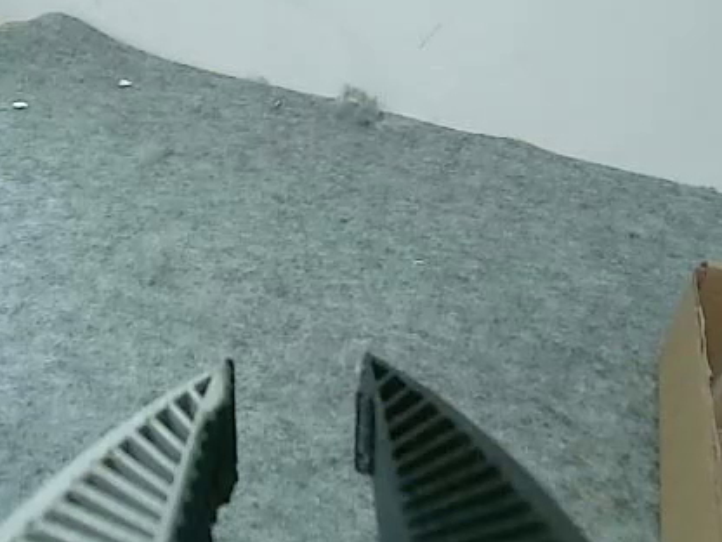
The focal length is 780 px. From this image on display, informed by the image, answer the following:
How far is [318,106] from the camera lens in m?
0.56

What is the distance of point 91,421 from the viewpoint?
1.107ft

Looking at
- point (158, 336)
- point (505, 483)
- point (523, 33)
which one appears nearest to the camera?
point (505, 483)

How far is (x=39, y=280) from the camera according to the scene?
401 millimetres

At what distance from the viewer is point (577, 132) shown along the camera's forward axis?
0.55 metres

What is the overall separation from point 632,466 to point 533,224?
0.565ft

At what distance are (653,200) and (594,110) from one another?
0.249 ft

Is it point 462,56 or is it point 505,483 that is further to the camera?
point 462,56

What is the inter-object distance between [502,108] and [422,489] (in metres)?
0.50

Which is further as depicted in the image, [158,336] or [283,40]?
[283,40]

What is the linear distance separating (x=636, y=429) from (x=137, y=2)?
485 millimetres

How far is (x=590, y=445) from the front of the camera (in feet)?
1.16

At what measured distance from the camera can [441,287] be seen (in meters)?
0.43

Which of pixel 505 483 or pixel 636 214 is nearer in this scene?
pixel 505 483

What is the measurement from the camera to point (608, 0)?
19.28 inches

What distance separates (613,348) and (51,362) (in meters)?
0.27

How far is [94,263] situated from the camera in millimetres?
415

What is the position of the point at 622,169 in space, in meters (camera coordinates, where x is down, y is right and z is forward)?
(-0.070, 0.180, 0.552)

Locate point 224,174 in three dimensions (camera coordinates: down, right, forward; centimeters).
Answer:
(-6.1, -8.6, 49.0)

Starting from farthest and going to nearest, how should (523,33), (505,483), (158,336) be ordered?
1. (523,33)
2. (158,336)
3. (505,483)

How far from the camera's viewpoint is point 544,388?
37.8 cm

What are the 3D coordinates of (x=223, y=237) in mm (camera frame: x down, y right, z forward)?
(-19, -79, 443)

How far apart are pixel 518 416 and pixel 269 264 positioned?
154mm
